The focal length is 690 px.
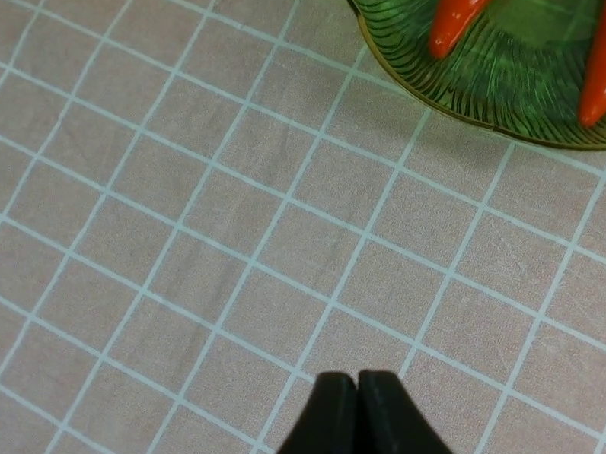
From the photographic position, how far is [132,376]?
1.214 ft

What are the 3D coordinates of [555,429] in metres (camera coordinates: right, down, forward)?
(0.121, 0.098, 0.326)

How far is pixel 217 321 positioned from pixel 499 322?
14.6 centimetres

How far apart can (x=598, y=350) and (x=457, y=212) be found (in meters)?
0.097

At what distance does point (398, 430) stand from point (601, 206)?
0.294 meters

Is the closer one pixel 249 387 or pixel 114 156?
pixel 249 387

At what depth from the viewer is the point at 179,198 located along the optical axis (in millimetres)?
390

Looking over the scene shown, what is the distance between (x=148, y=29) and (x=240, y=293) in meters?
0.171

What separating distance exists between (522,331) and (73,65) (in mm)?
299

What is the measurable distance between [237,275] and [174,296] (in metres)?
0.036

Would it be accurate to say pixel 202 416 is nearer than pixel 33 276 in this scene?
Yes

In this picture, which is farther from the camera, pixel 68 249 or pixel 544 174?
pixel 68 249

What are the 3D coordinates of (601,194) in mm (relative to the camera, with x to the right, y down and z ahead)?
(153, -17, 348)

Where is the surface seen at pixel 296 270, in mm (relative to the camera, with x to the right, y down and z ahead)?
(-3, 23, 368)

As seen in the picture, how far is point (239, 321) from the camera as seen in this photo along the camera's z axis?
1.203 ft

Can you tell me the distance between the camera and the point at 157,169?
0.397 m

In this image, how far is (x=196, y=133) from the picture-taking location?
398mm

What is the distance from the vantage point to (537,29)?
37.8 cm

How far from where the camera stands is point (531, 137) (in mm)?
335

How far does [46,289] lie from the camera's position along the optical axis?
0.391 m

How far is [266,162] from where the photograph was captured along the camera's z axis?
38.6cm
